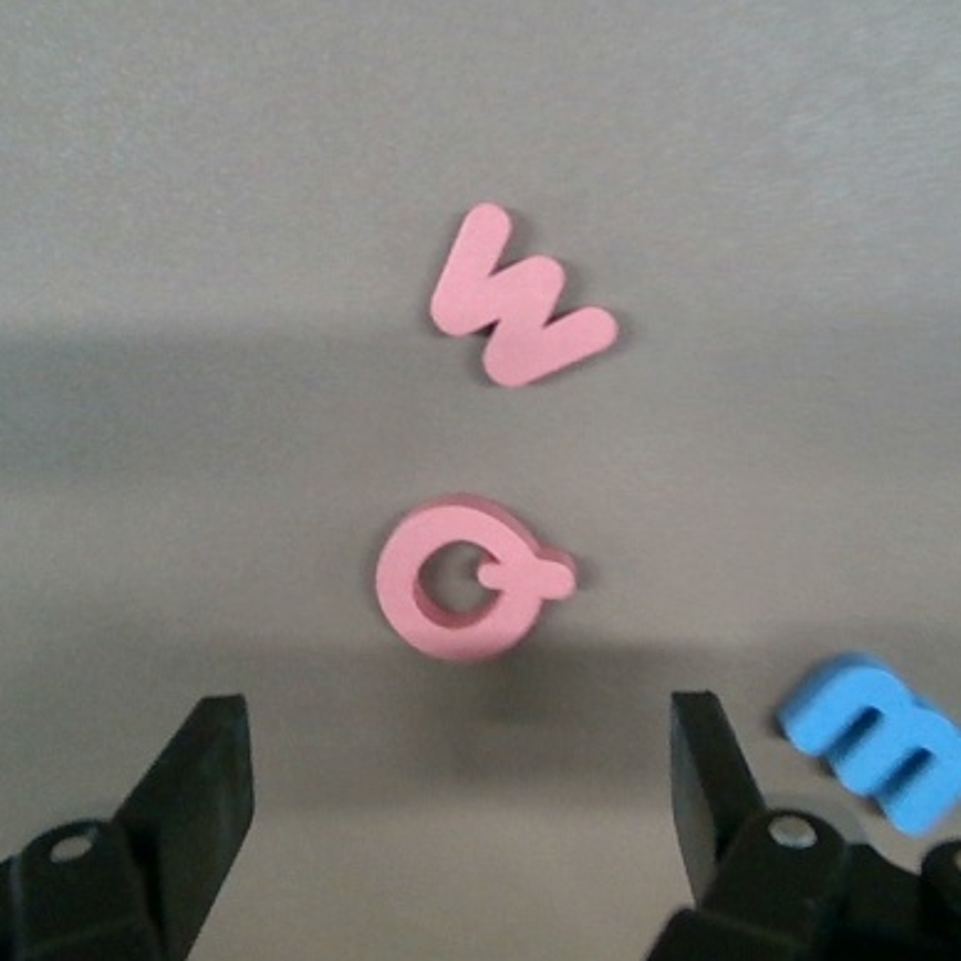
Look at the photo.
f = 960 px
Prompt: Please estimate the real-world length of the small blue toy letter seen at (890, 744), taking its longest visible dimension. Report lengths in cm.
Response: Roughly 3.9cm at its longest.

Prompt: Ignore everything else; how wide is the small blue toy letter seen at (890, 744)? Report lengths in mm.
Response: Probably around 24mm.

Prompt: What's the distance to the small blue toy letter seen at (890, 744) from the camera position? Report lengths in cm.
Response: Roughly 19.5cm.

